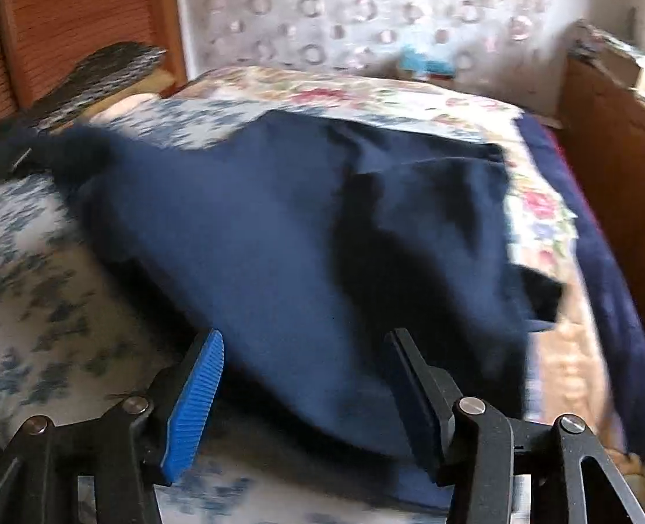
Operator: Distance from camera to point (335, 217) minus distance to point (480, 204): what is it?
(1) 4 cm (2) 2 cm (3) 7 cm
Robot: 1
Operator: What's the depth of point (112, 439) in this frame?
(1) 3 cm (2) 12 cm (3) 6 cm (4) 25 cm
Robot: 3
Operator: Say the depth of point (365, 131).
(1) 40 cm (2) 24 cm
Robot: 1
Operator: How far away from the viewer does point (416, 183) sit?
(1) 43 cm (2) 27 cm
Robot: 2
Operator: Tell me how far it is between point (112, 439) and point (588, 302).
(1) 130 cm (2) 48 cm (3) 79 cm
Robot: 3
Operator: So how much further back is point (203, 23) than point (588, 302), then?
(1) 517 cm (2) 1018 cm (3) 263 cm (4) 133 cm
Robot: 4
